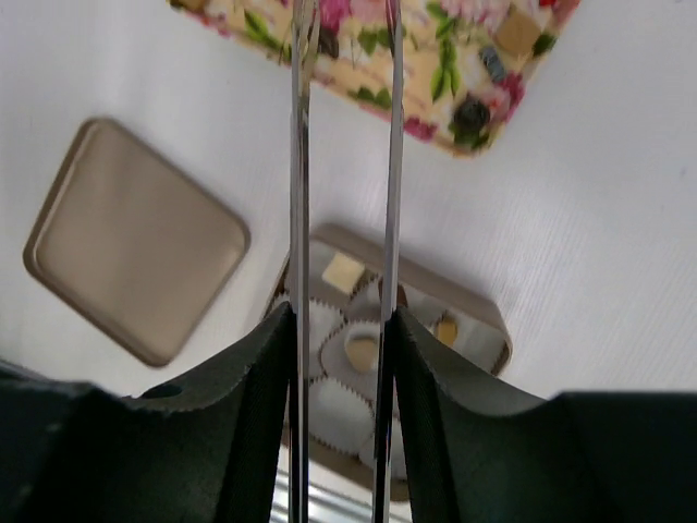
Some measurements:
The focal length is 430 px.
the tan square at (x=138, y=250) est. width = 18.8 cm
